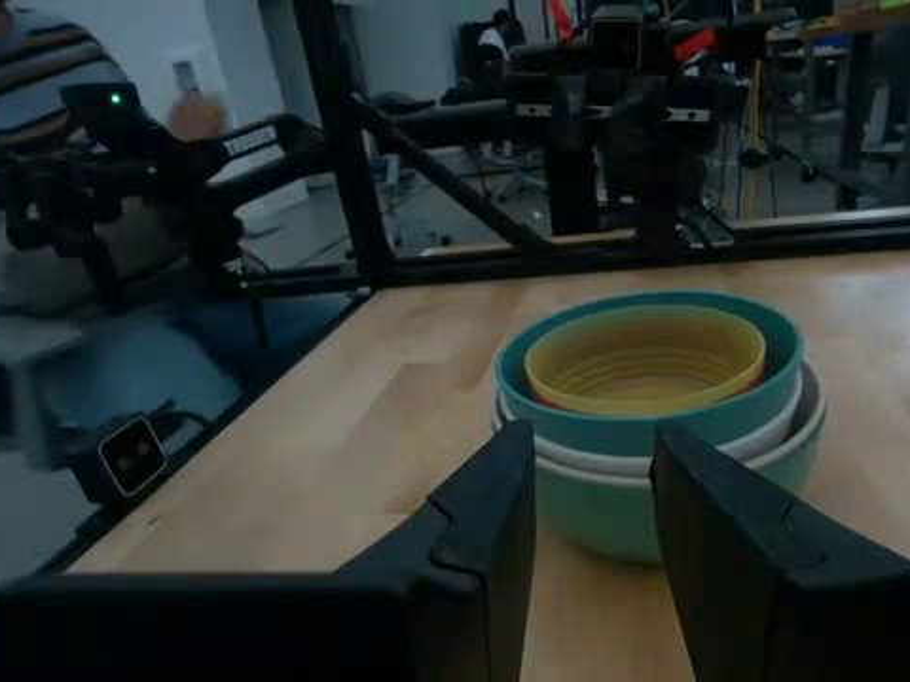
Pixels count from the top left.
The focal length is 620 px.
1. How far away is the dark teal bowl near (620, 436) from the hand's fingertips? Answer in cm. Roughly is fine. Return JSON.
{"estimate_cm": 15}
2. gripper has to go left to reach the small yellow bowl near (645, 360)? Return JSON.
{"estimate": false}
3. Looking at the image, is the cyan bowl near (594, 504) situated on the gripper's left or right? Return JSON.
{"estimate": "right"}
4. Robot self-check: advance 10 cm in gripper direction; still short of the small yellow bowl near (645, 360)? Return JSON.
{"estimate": true}
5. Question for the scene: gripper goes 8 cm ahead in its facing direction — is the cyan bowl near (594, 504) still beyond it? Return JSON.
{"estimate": true}
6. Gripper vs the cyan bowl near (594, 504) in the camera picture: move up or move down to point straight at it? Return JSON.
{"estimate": "down"}
